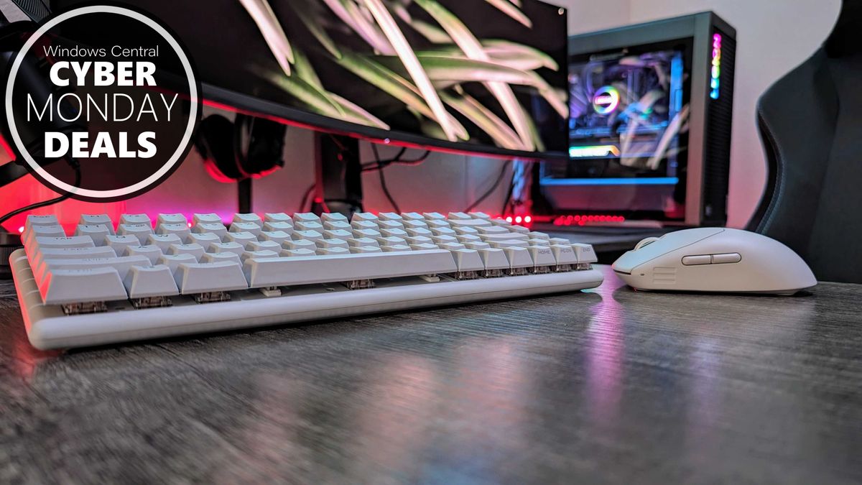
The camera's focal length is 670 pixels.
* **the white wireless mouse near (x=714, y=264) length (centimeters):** 12.0
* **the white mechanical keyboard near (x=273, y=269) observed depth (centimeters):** 31.6
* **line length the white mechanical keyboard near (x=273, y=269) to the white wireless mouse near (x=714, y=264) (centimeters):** 26.3
